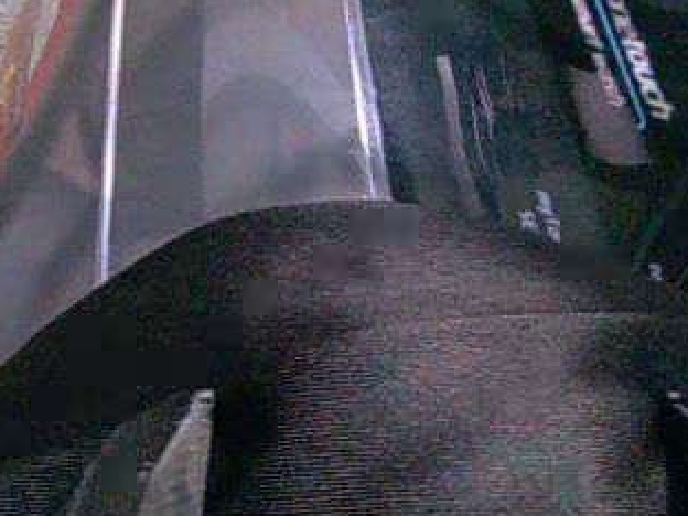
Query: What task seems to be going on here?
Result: Handling dark laundry
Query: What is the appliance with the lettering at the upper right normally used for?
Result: Washing clothes
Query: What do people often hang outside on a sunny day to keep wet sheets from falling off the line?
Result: Clothes pegs
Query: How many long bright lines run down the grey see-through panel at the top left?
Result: There are two long bright lines.
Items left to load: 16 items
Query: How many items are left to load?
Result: There are 16 items left to load.
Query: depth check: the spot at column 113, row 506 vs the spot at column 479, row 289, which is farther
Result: The spot at column 479, row 289 is the more distant one.
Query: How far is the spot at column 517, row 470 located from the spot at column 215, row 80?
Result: roughly 8.9cm
